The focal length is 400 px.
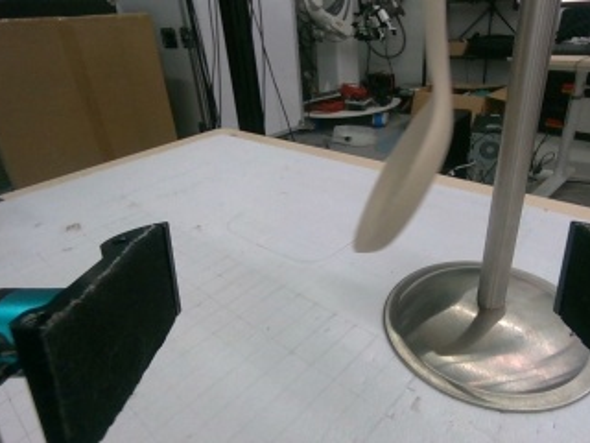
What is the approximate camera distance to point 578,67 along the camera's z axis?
123.9 centimetres

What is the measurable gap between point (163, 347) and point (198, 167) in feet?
1.284

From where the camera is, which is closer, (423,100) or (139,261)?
(139,261)

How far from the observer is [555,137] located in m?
2.365

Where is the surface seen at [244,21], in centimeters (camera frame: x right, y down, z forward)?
(-16.3, -65.3, 131.5)

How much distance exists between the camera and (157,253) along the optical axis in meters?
0.082

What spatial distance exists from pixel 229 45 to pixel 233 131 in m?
0.732

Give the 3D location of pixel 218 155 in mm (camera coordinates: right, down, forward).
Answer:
(-127, -110, 682)

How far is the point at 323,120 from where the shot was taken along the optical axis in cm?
302.3

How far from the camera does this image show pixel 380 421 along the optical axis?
225mm

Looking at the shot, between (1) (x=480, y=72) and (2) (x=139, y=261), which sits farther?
(1) (x=480, y=72)

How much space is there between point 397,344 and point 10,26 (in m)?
2.040

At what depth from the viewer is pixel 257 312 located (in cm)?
32.0

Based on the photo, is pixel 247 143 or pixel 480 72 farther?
pixel 480 72

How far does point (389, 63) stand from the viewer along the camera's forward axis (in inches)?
131.35

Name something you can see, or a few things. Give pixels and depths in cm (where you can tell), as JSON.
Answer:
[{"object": "pole", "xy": [515, 139], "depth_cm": 21.3}, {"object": "spoon", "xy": [412, 150]}]

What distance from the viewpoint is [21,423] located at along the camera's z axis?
0.828 feet

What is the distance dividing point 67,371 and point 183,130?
2.545 meters
